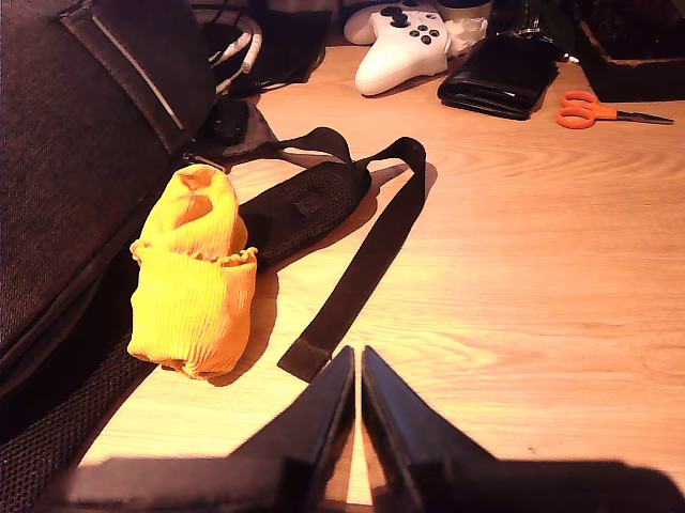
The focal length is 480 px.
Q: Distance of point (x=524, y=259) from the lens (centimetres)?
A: 34 cm
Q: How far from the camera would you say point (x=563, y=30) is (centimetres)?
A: 49 cm
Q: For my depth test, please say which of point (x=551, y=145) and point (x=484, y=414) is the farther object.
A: point (x=551, y=145)
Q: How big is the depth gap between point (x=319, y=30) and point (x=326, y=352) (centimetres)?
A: 27 cm
